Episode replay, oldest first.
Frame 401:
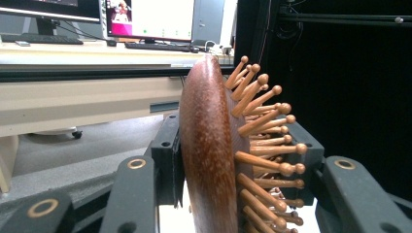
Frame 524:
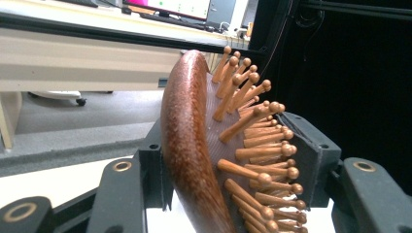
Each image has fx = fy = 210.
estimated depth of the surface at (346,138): 1155 mm
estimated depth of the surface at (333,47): 1157 mm
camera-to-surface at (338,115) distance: 1176 mm
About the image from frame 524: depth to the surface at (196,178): 64 mm
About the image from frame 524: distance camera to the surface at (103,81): 1206 mm
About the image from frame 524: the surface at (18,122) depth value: 1284 mm
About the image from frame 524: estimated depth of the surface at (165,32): 1203 mm
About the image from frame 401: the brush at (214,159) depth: 70 mm
